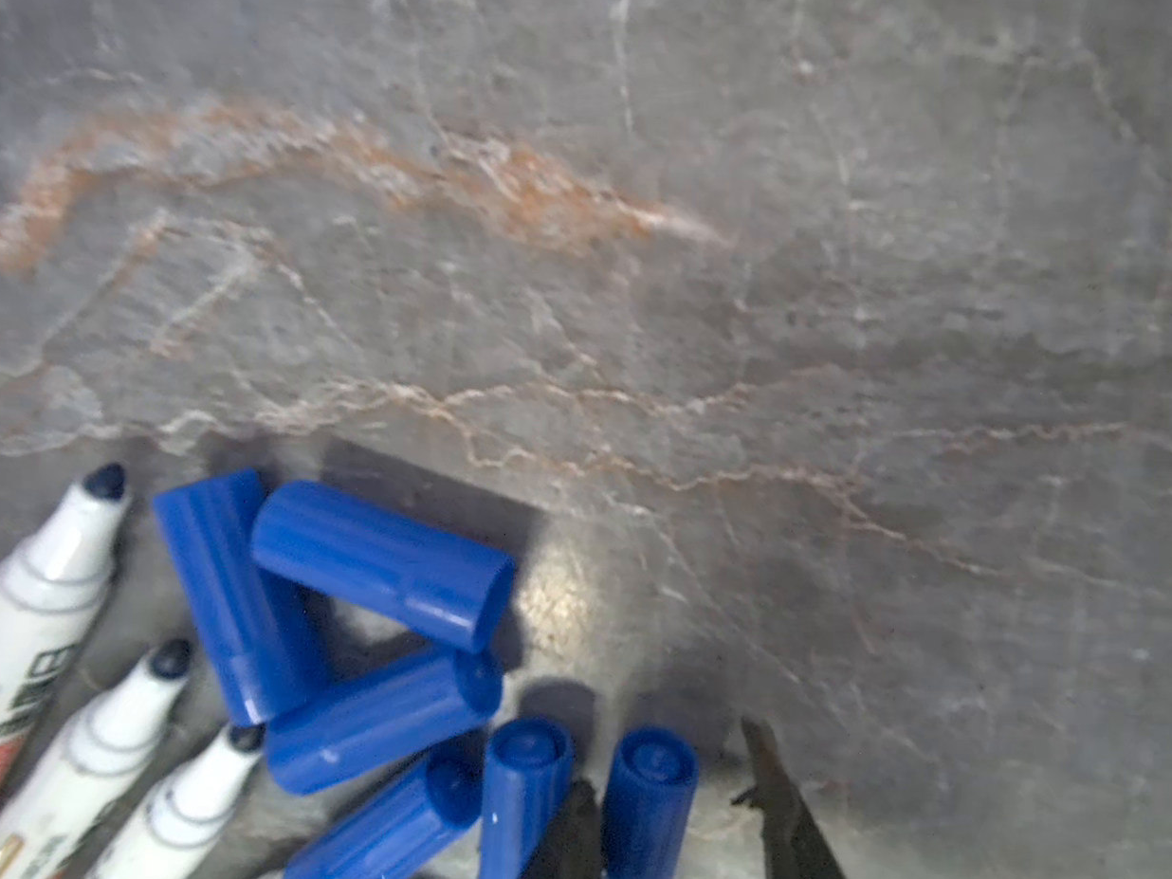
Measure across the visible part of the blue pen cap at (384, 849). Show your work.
Physical size ≈ 1.3 cm
Edges: (355, 812), (407, 878)
Size in pixels = sqrt((407 - 355)^2 + (878 - 812)^2) = 84 px
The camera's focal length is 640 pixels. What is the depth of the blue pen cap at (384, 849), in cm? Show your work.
Depth = focal length * physical size / size in pixels = 640 * 1.3 / 84 = 9.9 cm
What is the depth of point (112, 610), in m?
0.109
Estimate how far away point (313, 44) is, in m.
0.085
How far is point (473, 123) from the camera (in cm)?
8.5
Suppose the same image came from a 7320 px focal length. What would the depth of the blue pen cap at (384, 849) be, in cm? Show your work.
Depth = focal length * physical size / size in pixels = 7320 * 1.3 / 84 = 113.3 cm
